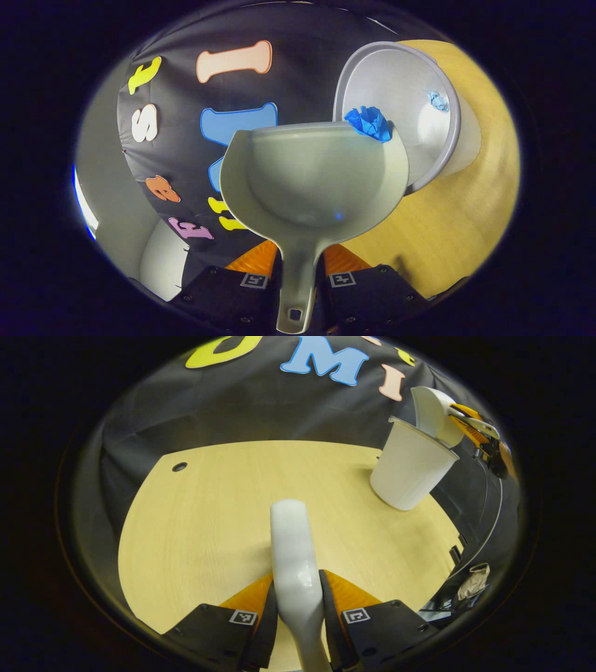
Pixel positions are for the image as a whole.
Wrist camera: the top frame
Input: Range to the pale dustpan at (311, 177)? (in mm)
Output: 167 millimeters
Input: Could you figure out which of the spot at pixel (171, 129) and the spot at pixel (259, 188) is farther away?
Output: the spot at pixel (171, 129)
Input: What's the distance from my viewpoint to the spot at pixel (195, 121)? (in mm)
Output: 449 millimeters
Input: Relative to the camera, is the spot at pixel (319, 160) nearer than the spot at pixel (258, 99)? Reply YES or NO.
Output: YES
